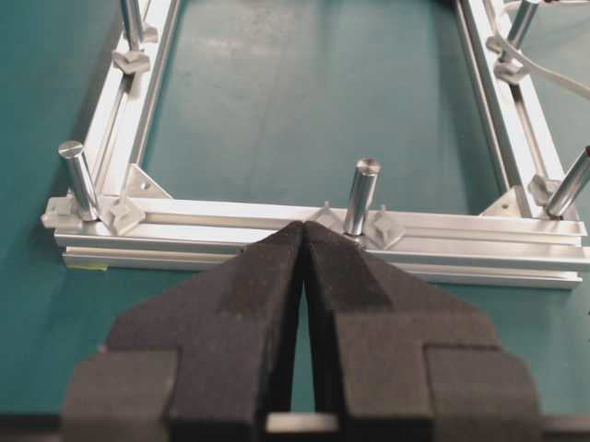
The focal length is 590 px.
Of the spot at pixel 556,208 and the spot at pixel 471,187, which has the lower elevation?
spot at pixel 471,187
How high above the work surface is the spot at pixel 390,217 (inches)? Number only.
1.2
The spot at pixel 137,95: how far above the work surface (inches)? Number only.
0.9
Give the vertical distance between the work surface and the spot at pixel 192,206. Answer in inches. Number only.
1.0
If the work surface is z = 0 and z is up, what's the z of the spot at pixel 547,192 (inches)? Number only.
1.2
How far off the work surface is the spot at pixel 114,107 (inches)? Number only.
1.0
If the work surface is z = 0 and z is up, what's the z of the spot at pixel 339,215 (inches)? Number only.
1.0
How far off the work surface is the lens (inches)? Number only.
11.4
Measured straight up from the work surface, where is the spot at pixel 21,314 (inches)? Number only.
0.0
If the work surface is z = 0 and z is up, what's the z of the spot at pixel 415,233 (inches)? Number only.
0.9
